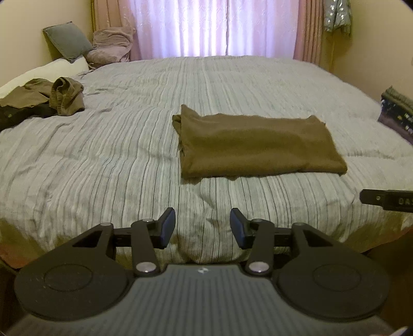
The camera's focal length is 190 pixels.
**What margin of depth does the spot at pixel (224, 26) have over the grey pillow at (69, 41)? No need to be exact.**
Around 655 mm

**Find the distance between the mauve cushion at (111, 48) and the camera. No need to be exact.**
Around 1429 mm

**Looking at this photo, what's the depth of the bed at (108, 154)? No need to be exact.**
Around 402 mm

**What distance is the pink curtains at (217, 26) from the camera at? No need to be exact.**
Around 1654 mm

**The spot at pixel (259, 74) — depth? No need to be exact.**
Around 990 mm

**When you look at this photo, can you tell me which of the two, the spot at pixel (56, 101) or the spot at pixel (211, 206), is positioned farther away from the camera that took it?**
The spot at pixel (56, 101)

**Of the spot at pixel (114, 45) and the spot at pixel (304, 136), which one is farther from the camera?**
The spot at pixel (114, 45)

